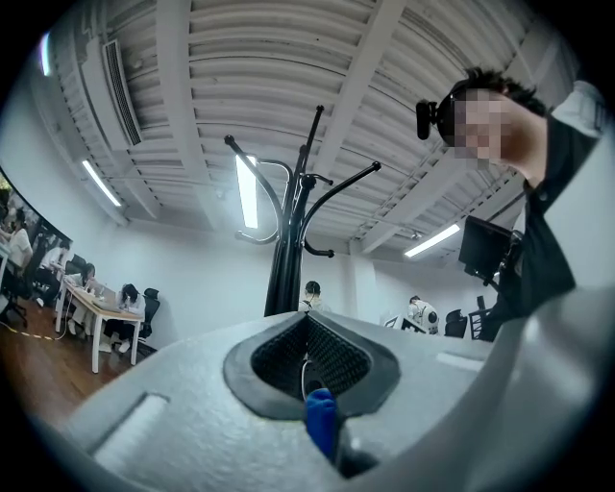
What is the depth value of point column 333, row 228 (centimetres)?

~306.2 cm

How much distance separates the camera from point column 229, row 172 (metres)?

~1.906 m

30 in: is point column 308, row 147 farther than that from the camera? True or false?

false

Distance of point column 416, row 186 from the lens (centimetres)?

~183.1 cm

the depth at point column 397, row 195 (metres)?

~2.095 m

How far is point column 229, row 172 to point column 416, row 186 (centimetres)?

~285.9 cm

